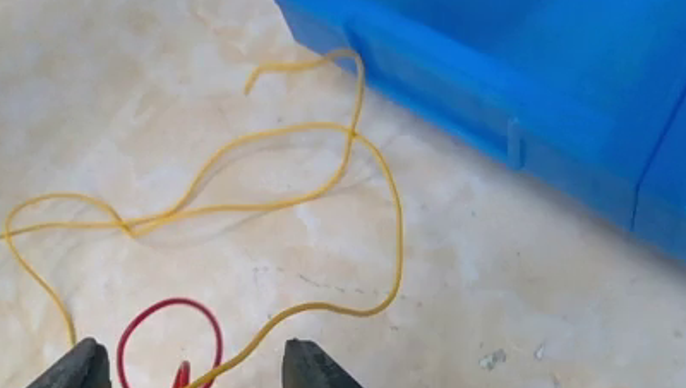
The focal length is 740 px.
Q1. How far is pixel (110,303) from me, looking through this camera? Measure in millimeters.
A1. Estimated at 307 millimeters.

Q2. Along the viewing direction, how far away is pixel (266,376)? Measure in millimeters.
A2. Pixel (266,376) sits about 273 millimeters away.

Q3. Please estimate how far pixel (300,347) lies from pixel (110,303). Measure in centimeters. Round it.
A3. I'd say 19 centimeters.

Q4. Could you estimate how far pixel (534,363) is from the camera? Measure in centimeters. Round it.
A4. Depth: 25 centimeters.

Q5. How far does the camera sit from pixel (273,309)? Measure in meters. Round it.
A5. Close to 0.29 meters.

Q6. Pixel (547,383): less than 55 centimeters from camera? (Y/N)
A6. Y

